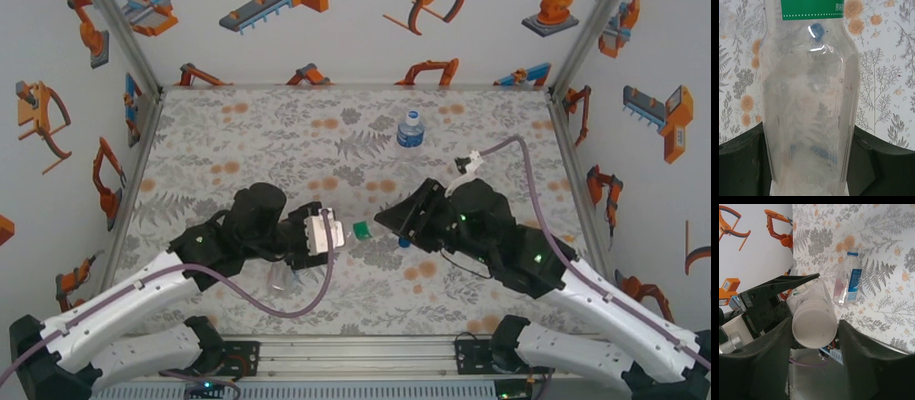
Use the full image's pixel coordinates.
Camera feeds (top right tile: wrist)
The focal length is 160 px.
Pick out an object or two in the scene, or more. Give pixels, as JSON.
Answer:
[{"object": "clear bottle", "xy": [808, 82]}, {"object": "green label", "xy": [812, 9]}]

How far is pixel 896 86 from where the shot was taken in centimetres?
29.9

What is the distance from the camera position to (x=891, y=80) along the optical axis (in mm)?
302

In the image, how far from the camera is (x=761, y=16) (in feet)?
1.32

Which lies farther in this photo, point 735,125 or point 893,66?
point 735,125

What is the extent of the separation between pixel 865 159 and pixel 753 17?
0.45 m

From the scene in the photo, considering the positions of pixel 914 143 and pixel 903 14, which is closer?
pixel 914 143

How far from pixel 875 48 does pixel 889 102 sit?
0.348 feet

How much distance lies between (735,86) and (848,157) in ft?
1.30

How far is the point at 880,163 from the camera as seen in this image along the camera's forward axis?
2.61 inches

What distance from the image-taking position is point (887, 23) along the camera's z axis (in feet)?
1.02

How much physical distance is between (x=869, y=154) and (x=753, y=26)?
44.1 cm

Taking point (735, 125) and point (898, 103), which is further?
point (735, 125)

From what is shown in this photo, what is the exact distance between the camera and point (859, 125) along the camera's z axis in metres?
0.31

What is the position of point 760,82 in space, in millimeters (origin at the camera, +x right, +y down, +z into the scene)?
(-139, -38, 388)

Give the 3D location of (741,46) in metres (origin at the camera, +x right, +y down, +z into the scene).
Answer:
(-0.204, -0.139, 0.417)

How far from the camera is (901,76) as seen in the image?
29.7 centimetres

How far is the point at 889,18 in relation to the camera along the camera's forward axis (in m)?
0.31
